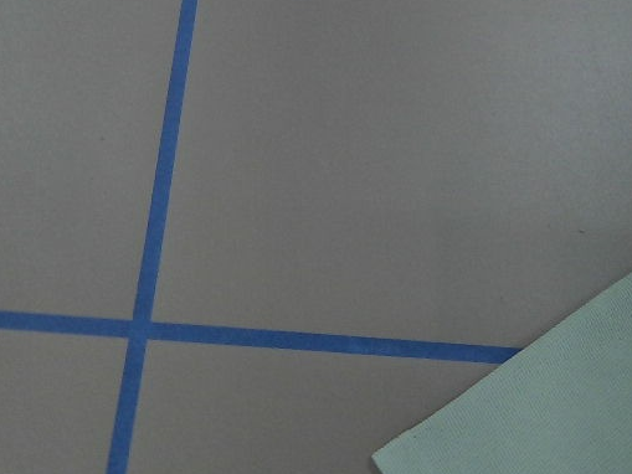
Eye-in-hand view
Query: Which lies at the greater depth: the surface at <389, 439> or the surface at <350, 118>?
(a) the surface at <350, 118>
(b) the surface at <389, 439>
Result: (a)
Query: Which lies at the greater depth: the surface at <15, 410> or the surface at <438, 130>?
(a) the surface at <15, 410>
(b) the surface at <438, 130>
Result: (b)
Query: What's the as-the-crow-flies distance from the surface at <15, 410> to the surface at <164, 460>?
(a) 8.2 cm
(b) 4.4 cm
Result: (a)
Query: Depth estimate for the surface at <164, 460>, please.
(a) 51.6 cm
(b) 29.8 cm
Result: (b)
